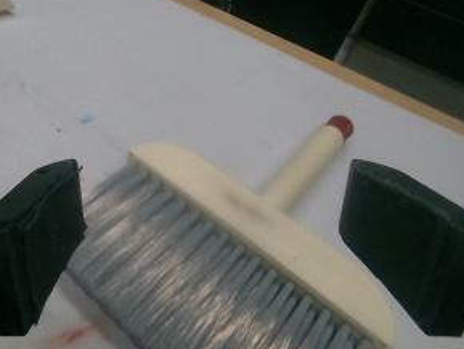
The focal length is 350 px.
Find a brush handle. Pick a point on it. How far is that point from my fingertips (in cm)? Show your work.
Where the fingertips would meet: at (211, 189), depth ≈ 11.2 cm
Brush handle: at (299, 172), depth ≈ 23.2 cm
Ahead = object depth − fingertip depth = 23.2 − 11.2 = 12.0 cm
Right of the fingertips ≈ 6.8 cm
Down from the fingertips ≈ -0.4 cm
Straight-line distance = √(ahead² + right² + down²) = √(12.0² + 6.8² + (-0.4)²) = 13.8 cm
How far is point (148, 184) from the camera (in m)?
0.20
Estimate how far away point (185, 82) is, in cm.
32.0
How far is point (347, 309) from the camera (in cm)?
15.6
